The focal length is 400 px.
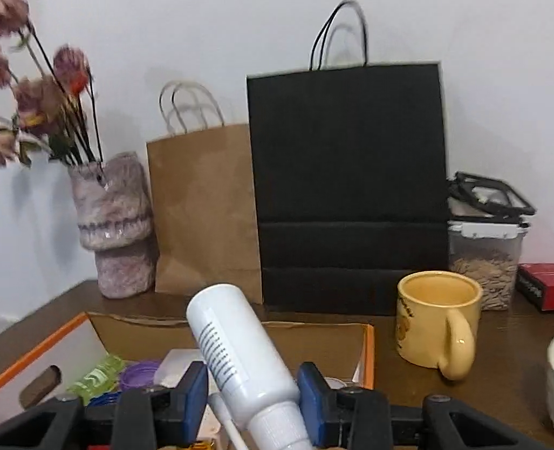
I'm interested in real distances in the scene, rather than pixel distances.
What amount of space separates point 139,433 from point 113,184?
23.63 inches

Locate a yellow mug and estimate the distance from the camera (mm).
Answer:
(438, 319), 369 mm

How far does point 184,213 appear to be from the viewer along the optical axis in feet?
2.076

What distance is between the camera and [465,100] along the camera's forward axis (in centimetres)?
52.5

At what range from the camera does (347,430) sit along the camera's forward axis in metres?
0.091

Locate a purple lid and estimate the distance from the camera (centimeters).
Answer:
(139, 374), 38.3 centimeters

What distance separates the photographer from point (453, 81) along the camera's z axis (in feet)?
1.719

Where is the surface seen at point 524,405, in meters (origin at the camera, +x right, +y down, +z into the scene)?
(0.241, 0.162, 0.302)

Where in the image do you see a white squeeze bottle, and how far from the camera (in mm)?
(243,358), 132 mm

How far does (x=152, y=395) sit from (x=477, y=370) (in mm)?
387

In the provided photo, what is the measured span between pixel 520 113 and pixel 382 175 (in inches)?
10.19

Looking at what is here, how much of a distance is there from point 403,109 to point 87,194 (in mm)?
487

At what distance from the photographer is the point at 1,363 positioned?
0.452m

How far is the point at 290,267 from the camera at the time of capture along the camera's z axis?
1.796 ft

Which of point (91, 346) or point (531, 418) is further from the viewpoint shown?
point (91, 346)

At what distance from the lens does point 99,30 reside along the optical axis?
0.653 meters

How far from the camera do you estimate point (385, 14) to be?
0.524 metres

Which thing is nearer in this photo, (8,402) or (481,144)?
(8,402)

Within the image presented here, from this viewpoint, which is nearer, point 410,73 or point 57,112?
point 410,73

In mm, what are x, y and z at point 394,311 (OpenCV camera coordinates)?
(157, 112, 512)
